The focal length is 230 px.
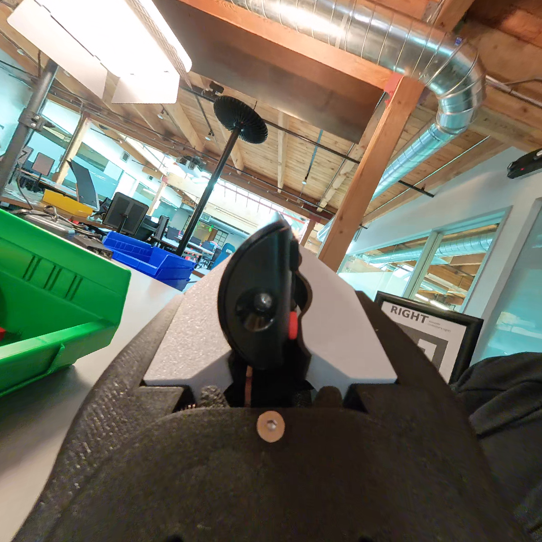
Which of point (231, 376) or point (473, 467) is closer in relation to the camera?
point (473, 467)

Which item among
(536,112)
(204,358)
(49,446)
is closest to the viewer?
(204,358)

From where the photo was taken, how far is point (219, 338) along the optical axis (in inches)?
2.96

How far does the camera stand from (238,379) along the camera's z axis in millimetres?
80

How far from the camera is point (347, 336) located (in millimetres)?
75

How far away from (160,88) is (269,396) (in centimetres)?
71.2

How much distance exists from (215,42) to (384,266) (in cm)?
418.6

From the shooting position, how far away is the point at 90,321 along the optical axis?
0.227m

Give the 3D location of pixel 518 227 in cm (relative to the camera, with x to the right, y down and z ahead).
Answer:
(195.4, -33.8, 183.4)

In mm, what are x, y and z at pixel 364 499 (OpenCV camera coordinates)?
(16, 40, 40)

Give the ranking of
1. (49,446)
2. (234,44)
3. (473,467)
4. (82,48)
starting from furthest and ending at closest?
(234,44)
(82,48)
(49,446)
(473,467)

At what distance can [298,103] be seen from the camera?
2.208 meters

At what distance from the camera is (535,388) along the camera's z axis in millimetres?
252

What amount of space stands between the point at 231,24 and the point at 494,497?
3134mm

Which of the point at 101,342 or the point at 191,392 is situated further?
the point at 101,342

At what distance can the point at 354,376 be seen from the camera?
0.208ft

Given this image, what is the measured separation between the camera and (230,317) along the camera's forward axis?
0.236 feet

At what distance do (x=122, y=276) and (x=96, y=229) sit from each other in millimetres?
2836

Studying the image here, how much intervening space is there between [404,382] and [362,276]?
16.383ft

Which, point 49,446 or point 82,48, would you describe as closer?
point 49,446

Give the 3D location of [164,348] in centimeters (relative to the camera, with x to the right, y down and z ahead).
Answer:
(-3.3, 2.4, 7.2)

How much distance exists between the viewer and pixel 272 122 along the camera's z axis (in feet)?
11.429

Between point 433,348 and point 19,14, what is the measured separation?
113.0 centimetres
